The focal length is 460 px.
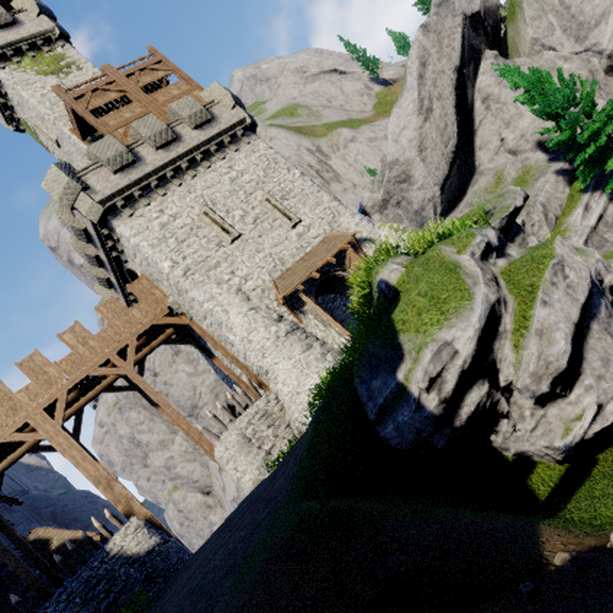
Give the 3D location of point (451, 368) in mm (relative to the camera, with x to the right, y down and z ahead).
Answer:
(2418, 1028, 7404)

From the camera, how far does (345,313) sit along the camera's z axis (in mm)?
30952

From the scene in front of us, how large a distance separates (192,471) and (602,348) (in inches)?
2310

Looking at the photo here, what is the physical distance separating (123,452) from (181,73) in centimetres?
6778

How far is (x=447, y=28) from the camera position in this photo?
31784 mm

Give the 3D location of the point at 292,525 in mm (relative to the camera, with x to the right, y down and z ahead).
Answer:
(-178, 3267, 6978)

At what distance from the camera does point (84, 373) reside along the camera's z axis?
23712mm

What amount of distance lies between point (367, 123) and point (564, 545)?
188ft

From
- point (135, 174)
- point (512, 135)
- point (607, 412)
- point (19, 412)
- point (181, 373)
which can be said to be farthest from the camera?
point (181, 373)

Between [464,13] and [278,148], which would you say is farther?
[278,148]

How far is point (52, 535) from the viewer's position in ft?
99.5

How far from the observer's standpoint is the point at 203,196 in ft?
83.9

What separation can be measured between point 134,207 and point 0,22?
18.5 m

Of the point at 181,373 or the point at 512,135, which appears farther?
the point at 181,373

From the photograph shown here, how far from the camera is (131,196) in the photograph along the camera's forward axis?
24700 mm

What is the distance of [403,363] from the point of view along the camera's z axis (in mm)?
7855

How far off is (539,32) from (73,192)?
105 feet

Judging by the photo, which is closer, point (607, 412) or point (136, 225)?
point (607, 412)

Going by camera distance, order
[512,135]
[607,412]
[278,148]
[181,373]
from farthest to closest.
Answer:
1. [278,148]
2. [181,373]
3. [512,135]
4. [607,412]

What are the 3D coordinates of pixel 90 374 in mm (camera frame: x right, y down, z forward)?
(-10131, 3269, 23758)

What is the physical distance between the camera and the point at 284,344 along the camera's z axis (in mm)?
21718

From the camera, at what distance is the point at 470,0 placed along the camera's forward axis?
108ft

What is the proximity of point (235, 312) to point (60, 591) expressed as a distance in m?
12.9
